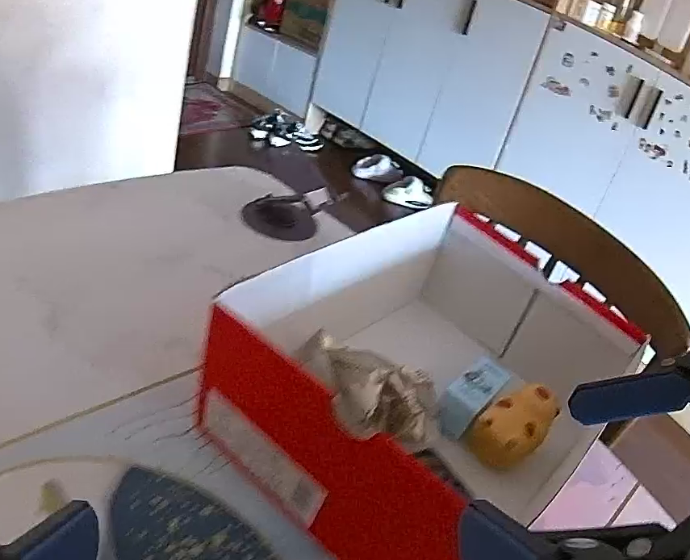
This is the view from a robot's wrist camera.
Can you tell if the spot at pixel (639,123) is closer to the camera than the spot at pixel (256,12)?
Yes.
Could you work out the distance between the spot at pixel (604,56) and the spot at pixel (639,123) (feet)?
Approx. 0.8 feet.
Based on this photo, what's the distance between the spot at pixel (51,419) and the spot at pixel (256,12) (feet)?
Approx. 9.4 feet.
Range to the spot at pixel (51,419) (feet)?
Approx. 1.2 feet.
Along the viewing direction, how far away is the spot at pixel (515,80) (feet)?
Approx. 6.6 feet.
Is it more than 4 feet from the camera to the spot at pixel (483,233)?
No.
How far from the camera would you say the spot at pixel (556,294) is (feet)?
Approx. 1.6 feet.
